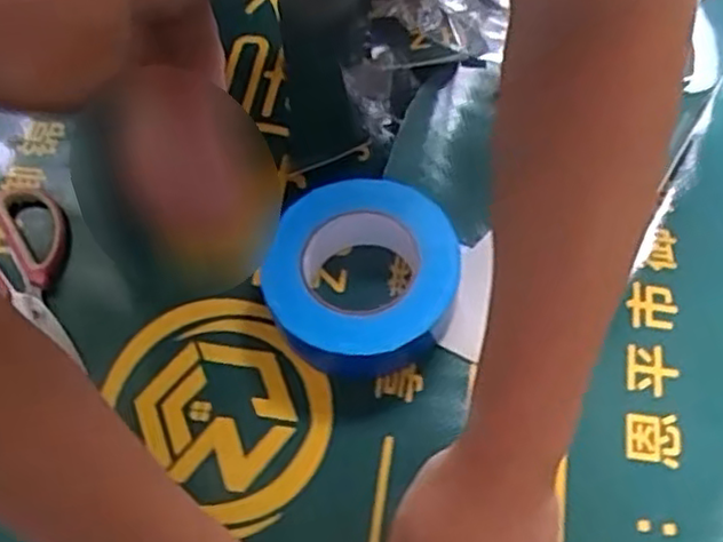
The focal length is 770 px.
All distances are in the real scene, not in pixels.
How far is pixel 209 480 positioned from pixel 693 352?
339mm

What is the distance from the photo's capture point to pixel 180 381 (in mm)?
538

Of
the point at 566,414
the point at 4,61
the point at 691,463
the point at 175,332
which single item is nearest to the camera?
the point at 4,61

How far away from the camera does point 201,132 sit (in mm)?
606

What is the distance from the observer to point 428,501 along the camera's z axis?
17.11 inches

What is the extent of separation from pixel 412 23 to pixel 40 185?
0.338m

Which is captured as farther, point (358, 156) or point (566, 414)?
point (358, 156)

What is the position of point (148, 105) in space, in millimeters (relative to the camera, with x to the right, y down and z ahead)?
(-168, -130, 605)

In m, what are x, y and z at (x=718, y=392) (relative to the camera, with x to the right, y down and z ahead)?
(0.238, 0.081, 0.513)

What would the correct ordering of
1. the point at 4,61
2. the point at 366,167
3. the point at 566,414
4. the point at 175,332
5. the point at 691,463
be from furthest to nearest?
the point at 366,167 → the point at 175,332 → the point at 691,463 → the point at 566,414 → the point at 4,61

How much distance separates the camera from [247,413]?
52.7 centimetres

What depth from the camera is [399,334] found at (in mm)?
504

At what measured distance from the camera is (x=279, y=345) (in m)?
0.548

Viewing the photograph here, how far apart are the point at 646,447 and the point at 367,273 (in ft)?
0.740

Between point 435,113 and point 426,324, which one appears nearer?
point 426,324

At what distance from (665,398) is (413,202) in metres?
0.215

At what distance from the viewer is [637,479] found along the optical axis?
0.494 m

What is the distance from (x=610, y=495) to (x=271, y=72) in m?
0.431

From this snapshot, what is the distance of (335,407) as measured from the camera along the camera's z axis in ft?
1.735

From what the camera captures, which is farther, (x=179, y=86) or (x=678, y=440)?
(x=179, y=86)

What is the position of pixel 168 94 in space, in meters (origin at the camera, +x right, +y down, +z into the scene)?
(-0.152, -0.139, 0.606)

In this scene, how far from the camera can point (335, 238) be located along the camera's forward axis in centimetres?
58.3
